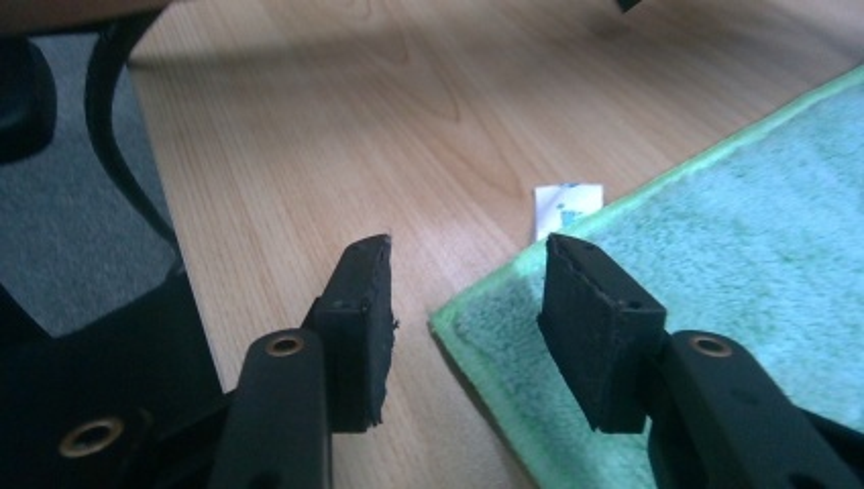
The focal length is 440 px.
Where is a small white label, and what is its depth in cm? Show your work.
Pixel: (569, 204)
Endpoints: (534, 212), (591, 212)
Apparent span = 591 - 534 = 57 px
Real span: about 1.8 cm
Depth = focal length * real span / apparent span = 440 * 1.8 / 57 = 13.9 cm
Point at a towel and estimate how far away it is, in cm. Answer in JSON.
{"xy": [736, 253], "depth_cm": 13.0}
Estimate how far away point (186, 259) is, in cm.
13.0
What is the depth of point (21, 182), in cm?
99.9
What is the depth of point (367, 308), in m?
0.073
